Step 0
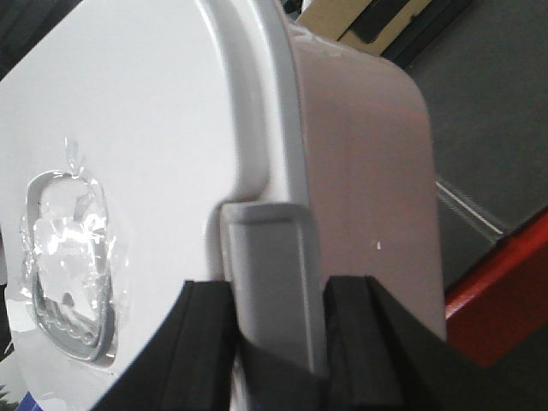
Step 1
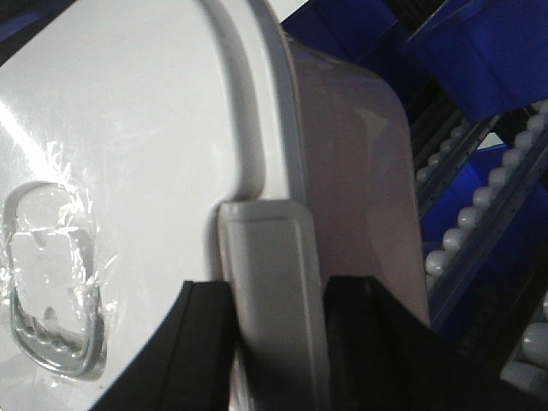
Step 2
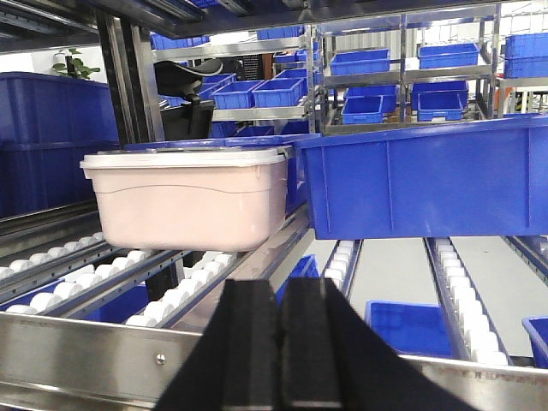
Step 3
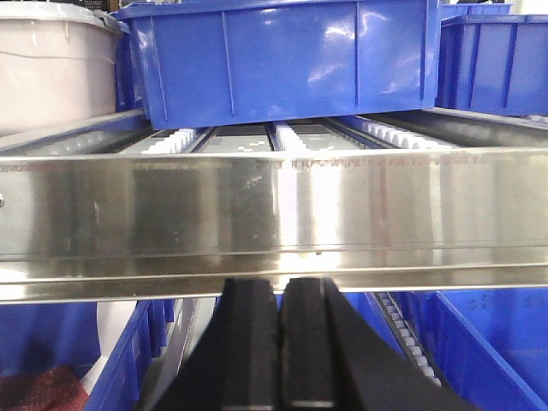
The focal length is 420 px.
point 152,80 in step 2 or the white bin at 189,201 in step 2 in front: the white bin at 189,201 in step 2
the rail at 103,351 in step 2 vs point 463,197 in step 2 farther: point 463,197 in step 2
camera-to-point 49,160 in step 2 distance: 100 centimeters
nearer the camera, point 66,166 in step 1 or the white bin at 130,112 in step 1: the white bin at 130,112 in step 1
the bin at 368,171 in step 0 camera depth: 15 centimeters
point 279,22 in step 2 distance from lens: 101 centimeters
